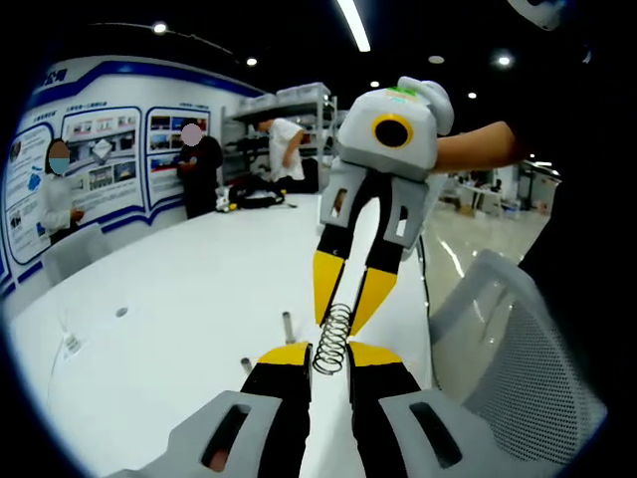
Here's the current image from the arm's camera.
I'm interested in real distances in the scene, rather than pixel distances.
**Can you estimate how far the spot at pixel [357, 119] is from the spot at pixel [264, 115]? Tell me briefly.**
roughly 2.860 m

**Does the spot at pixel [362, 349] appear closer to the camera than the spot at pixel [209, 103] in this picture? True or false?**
True.

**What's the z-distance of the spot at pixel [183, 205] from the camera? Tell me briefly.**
Estimated at 2.045 m.

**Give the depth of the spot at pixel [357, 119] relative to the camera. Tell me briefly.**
About 0.123 m.

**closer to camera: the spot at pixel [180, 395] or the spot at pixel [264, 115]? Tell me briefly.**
The spot at pixel [180, 395].

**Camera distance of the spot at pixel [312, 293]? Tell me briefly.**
Maybe 0.425 m.

